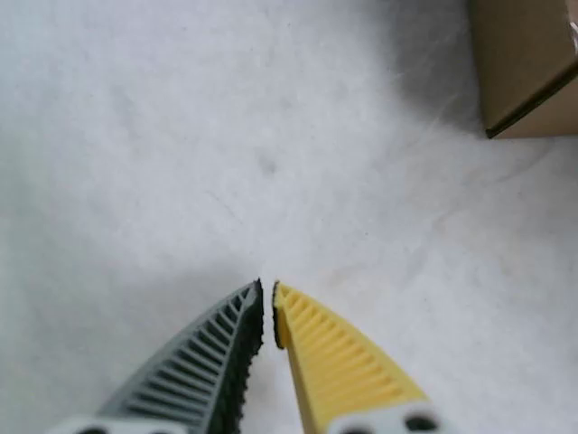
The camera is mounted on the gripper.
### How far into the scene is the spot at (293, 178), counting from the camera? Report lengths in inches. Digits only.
6.2

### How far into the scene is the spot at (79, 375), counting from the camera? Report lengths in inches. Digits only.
5.8

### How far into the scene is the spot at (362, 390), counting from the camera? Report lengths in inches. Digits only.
3.4

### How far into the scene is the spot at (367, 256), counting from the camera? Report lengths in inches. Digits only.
5.9

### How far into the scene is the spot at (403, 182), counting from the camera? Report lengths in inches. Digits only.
6.1

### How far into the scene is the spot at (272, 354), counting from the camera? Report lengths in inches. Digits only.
5.7

